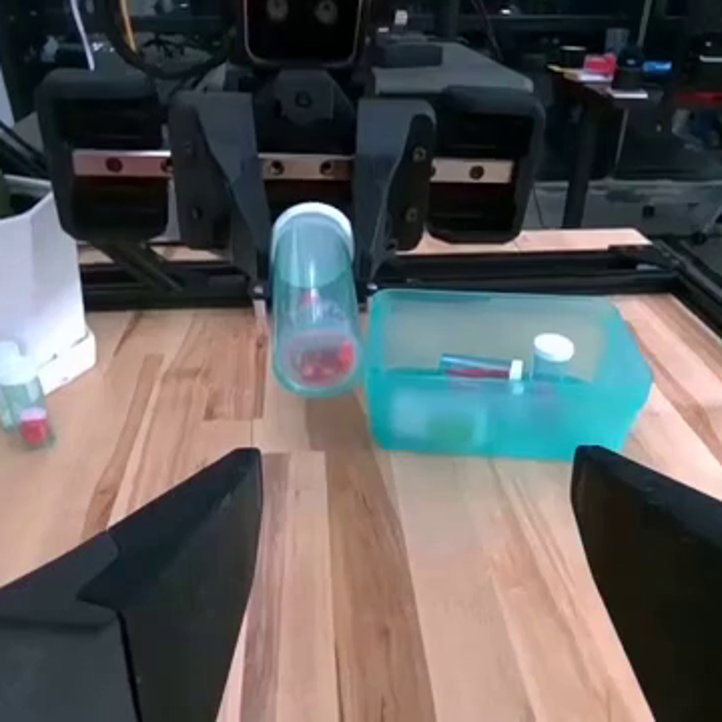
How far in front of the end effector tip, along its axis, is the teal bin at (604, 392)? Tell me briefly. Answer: About 0.271 meters along the axis.
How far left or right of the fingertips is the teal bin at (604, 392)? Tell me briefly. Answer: Probably 0.137 meters right.
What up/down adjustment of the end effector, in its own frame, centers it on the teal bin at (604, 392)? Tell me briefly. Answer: Move the gripper 0.102 meters down.
